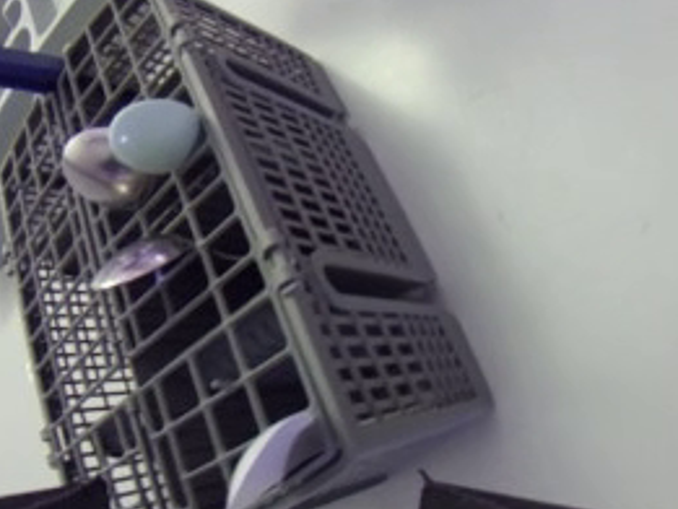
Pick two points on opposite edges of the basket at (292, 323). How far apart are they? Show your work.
True size: about 17.6 cm
Edge pixels: (29, 337), (378, 169)
Apparent size = sqrt((378 - 29)^2 + (337 - 169)^2) = 387 px
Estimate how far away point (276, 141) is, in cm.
20.8
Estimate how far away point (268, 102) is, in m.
0.22
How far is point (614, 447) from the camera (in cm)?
20.1
